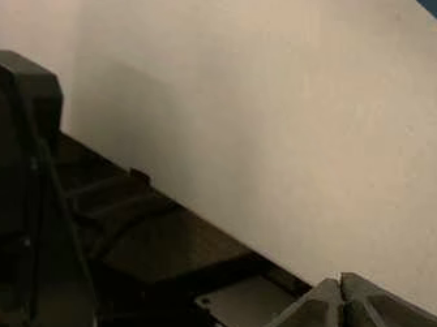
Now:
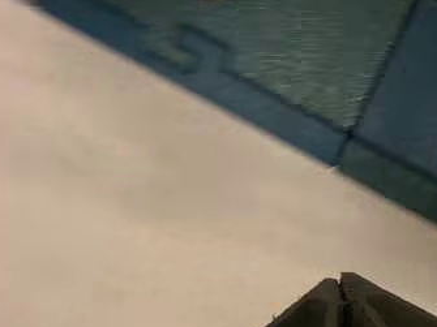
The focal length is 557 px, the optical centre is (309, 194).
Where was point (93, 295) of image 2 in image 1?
out of view
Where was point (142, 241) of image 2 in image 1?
out of view
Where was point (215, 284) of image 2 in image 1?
out of view
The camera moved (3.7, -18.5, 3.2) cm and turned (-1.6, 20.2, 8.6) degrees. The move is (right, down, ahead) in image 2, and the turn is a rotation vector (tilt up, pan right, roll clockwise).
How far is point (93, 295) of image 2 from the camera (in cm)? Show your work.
In image 1: out of view, so can't triangulate
Depth by eye ≈ 28.2 cm
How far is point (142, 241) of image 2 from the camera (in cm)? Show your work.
In image 1: out of view, so can't triangulate
Depth by eye ≈ 26.6 cm
